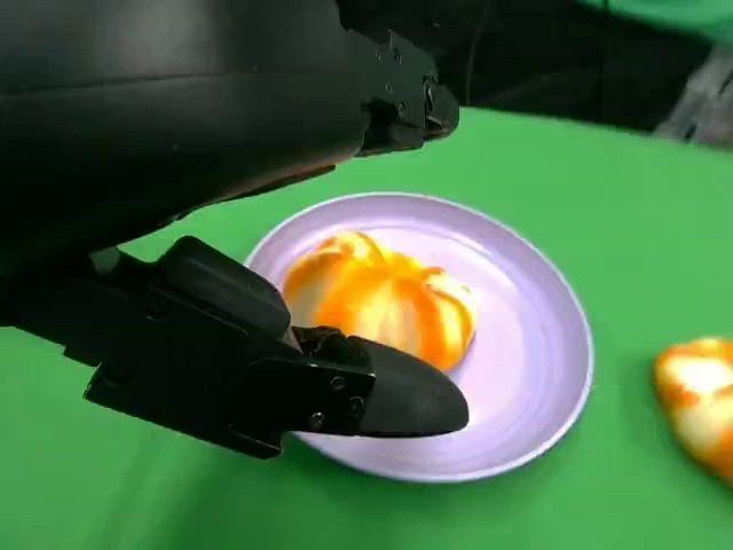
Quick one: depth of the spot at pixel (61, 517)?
Approximately 7.3 in
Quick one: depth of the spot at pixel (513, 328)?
Approximately 11.2 in
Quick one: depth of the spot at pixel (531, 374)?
Approximately 10.3 in
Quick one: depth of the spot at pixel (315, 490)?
Approximately 8.2 in
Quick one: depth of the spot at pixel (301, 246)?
Approximately 11.7 in
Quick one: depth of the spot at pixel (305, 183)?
Approximately 14.2 in
